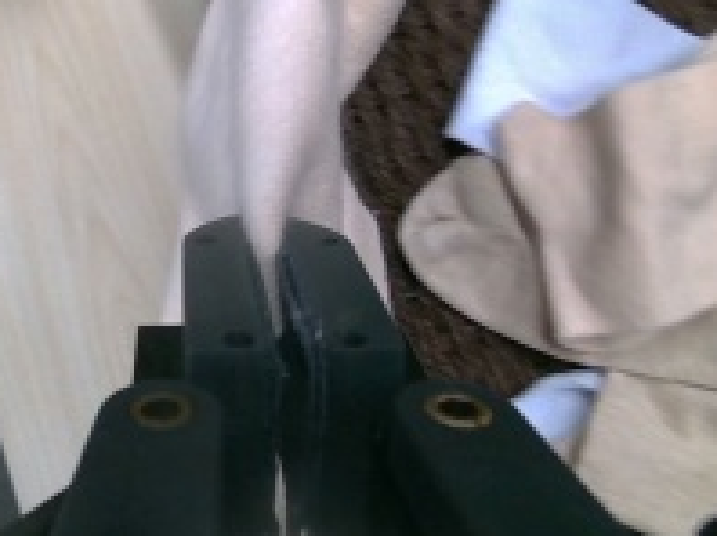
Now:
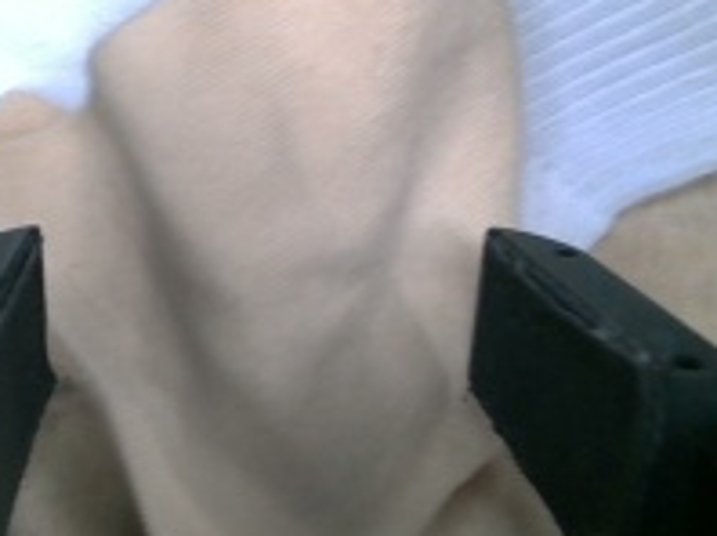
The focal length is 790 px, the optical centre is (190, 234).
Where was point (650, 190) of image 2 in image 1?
out of view
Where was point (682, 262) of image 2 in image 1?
out of view
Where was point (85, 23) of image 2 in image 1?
[564, 79]
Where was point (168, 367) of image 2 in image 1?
[586, 229]
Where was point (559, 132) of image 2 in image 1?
out of view
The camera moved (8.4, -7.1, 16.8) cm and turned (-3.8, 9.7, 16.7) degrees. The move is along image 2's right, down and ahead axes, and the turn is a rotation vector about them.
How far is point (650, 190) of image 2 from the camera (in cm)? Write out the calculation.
In image 1: out of view, so can't triangulate
Depth ≈ 11.9 cm
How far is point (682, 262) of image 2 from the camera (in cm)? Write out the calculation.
In image 1: out of view, so can't triangulate
Depth ≈ 11.5 cm
